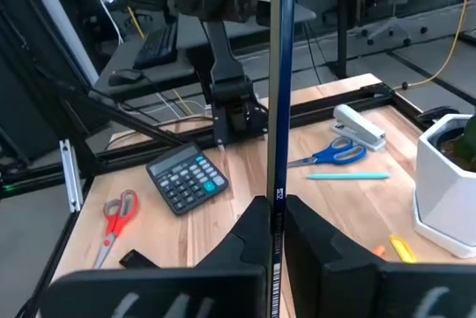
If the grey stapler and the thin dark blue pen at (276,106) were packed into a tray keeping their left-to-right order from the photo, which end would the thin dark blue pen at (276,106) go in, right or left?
Left
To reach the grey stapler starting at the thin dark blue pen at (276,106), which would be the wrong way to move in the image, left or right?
Left
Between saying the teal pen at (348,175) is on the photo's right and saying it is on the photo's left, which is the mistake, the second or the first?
The second
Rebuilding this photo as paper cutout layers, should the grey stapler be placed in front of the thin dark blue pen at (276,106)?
No
